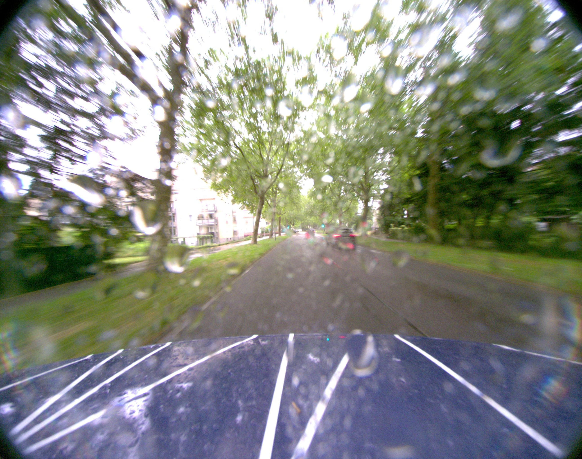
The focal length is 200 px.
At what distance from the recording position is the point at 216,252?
17.2 meters

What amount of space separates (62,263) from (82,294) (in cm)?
559

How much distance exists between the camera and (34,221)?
11570 millimetres

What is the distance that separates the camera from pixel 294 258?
11.3 meters

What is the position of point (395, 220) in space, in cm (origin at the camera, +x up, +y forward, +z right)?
(168, 3057, 1550)

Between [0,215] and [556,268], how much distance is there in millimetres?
18299

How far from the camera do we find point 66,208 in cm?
1234

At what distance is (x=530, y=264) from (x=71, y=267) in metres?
18.8

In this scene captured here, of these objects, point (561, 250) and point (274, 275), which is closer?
point (274, 275)

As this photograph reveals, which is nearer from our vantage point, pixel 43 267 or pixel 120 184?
pixel 43 267

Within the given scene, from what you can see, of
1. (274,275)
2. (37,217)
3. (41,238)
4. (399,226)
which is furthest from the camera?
(399,226)

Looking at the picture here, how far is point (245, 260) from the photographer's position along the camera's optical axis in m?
11.2

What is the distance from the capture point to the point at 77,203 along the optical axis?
441 inches

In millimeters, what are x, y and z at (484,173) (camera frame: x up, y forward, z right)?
(3981, 13959, 13145)

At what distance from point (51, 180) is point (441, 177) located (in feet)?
75.4

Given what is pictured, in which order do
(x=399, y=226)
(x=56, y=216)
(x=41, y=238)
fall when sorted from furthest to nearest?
(x=399, y=226) → (x=41, y=238) → (x=56, y=216)

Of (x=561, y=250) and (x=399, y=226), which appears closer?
(x=561, y=250)

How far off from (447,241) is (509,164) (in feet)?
27.7

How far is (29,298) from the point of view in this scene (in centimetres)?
707

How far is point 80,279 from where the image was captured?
10.2 metres

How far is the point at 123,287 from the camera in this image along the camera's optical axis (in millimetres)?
5897

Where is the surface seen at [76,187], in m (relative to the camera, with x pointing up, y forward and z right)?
(2.66, 12.25, -12.94)

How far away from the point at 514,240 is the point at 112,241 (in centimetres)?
2529
